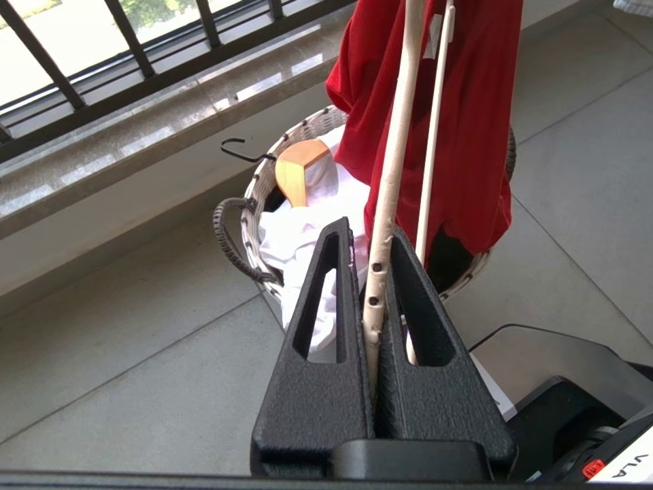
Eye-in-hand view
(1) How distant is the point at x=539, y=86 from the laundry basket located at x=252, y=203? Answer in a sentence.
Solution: Measured in 3D, the distance from the laundry basket located at x=252, y=203 to the point at x=539, y=86 is 874 mm.
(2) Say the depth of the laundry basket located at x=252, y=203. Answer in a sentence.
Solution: Seen from the camera, the laundry basket located at x=252, y=203 lies at a depth of 668 mm.
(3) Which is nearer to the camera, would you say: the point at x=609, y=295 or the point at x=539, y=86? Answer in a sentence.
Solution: Weighing the point at x=609, y=295 against the point at x=539, y=86 for camera distance, the nearer is the point at x=609, y=295.
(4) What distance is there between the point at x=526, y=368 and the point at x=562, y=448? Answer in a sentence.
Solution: The actual distance between the point at x=526, y=368 and the point at x=562, y=448 is close to 110 mm.
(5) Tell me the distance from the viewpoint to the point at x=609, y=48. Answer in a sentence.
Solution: The point at x=609, y=48 lies at roughly 1173 mm from the camera.
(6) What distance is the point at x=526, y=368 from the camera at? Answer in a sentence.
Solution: The z-distance from the camera to the point at x=526, y=368 is 626 mm.
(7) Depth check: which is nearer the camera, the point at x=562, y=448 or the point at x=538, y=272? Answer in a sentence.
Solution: For the point at x=562, y=448 versus the point at x=538, y=272, closer to the camera is the point at x=562, y=448.
